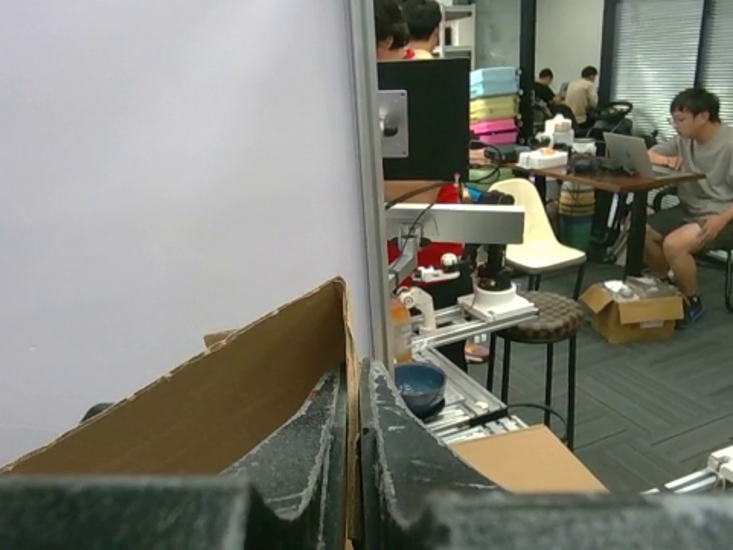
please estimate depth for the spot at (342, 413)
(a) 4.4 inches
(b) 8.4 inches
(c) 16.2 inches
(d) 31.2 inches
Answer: a
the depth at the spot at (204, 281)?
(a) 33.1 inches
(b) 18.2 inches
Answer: a
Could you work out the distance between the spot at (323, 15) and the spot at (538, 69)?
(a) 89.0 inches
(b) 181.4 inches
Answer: b
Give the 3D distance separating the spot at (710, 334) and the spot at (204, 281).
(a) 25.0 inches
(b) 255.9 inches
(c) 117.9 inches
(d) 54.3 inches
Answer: c
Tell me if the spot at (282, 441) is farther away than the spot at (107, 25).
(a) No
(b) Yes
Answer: a
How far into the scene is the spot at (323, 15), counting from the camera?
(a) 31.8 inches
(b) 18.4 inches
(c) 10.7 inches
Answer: a
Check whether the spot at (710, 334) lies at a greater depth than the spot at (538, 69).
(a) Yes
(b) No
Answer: b
